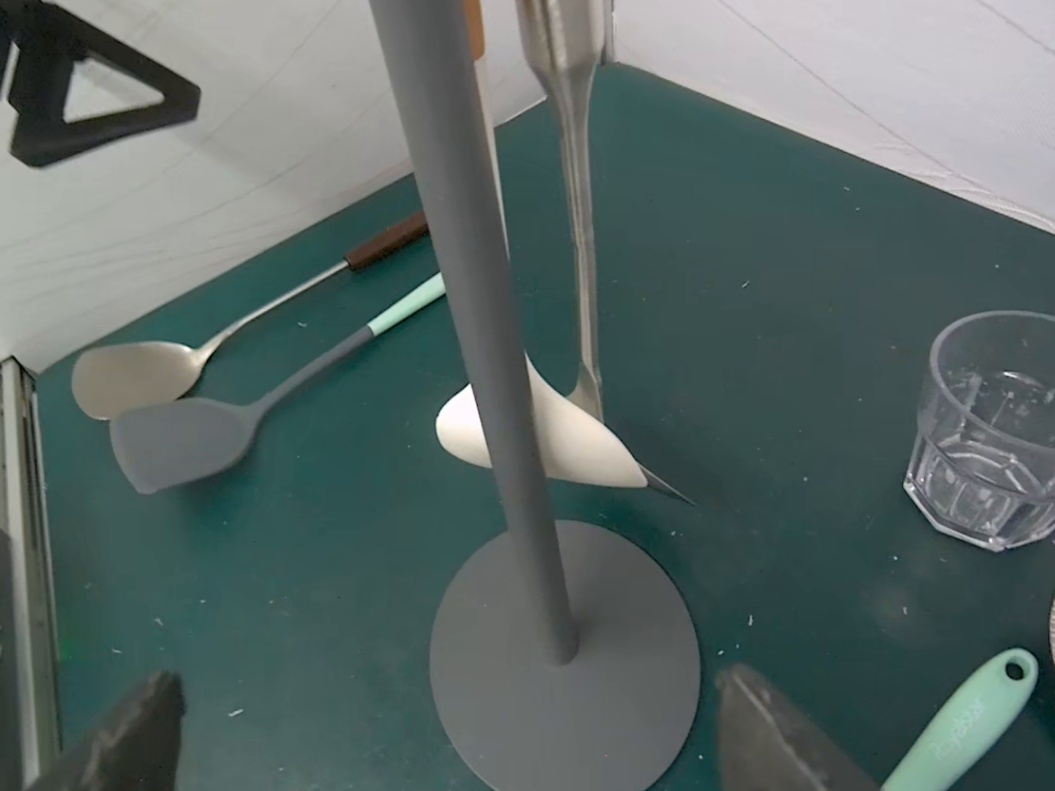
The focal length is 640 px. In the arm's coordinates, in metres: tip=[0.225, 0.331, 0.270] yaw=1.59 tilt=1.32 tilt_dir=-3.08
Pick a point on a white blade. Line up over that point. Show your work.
White blade: at (565, 445)
Where the gripper would land: below the picture
Error right in the picture ≈ 0.029 m
Error up in the picture ≈ 0.126 m
Picture right, in the arm's axes = (cos(yaw), sin(yaw)) = (cos(1.59), sin(1.59)) = (-0.019, 1.000)
Picture up, in the arm's axes = (-sin(yaw), cos(yaw)) = (-1.000, -0.019)
Move = error right × picture right + error up × picture up = 0.029 × (-0.019, 1.000) + 0.126 × (-1.000, -0.019) = (-0.127, 0.027) m
Goal = tip + move = (0.225, 0.331) + (-0.127, 0.027) = (0.098, 0.358) m
Length of the move = √((-0.127)² + 0.027²) = 0.130 m
Already lined up (within 0.02 m)? 0.130 ≥ 0.02, so no
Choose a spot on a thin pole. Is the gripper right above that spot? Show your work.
Thin pole: at (476, 299)
Where the gripper would land: below the picture
Error right in the picture ≈ 0.007 m
Error up in the picture ≈ 0.104 m
Picture right, in the arm's axes = (cos(yaw), sin(yaw)) = (cos(1.59), sin(1.59)) = (-0.019, 1.000)
Picture up, in the arm's axes = (-sin(yaw), cos(yaw)) = (-1.000, -0.019)
Move = error right × picture right + error up × picture up = 0.007 × (-0.019, 1.000) + 0.104 × (-1.000, -0.019) = (-0.104, 0.005) m
Goal = tip + move = (0.225, 0.331) + (-0.104, 0.005) = (0.121, 0.336) m
Length of the move = √((-0.104)² + 0.005²) = 0.104 m
Lined up (within 0.02 m)? 0.104 ≥ 0.02, so no
